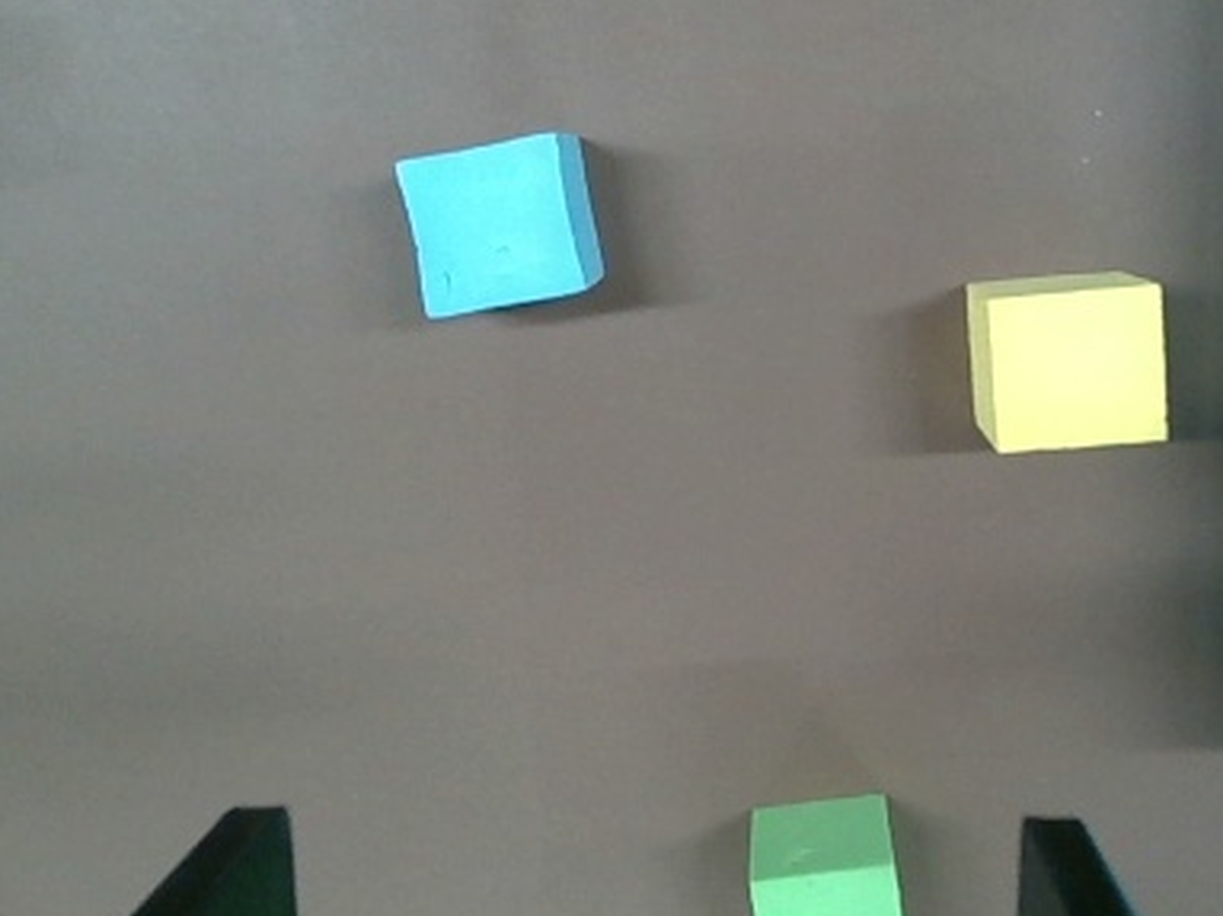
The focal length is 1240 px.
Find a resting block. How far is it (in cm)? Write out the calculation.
Position in the image: (822, 866)
Opposite edges: (753, 913), (899, 892)
Apparent size = √((899 - 753)² + (913 - 892)²) = 148 px
Actual size ≈ 6.1 cm
Depth = focal length · actual size / apparent size = 1240 · 6.1 / 148 = 51.1 cm
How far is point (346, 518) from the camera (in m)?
0.546
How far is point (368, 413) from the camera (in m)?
0.538
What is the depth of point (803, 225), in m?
0.519
